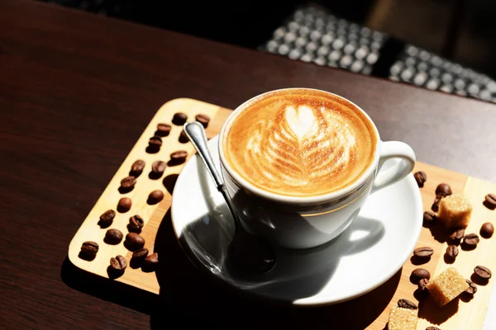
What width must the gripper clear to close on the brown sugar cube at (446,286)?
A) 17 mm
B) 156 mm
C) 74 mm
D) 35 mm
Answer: A
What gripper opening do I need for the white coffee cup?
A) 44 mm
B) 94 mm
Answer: B
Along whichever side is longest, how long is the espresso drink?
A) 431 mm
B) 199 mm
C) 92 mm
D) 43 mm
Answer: C
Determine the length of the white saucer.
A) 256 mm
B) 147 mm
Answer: B
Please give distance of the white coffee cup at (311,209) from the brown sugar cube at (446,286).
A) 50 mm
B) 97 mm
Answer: B
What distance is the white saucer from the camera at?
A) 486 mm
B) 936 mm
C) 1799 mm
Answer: A
